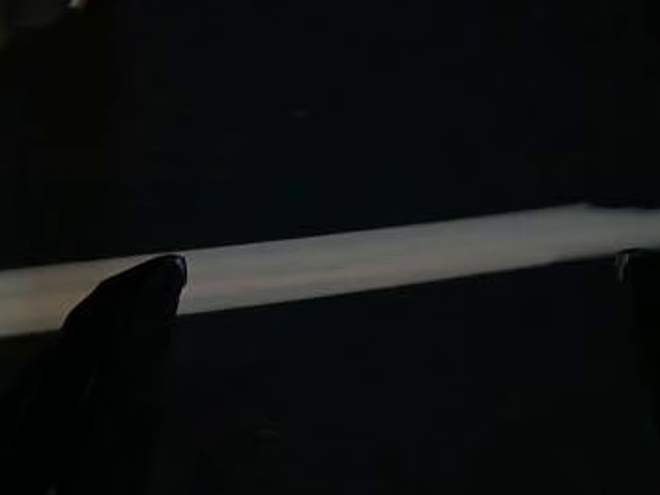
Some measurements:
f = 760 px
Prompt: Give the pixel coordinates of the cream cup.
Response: Not in the image

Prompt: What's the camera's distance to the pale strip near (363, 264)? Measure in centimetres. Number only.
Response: 64.0

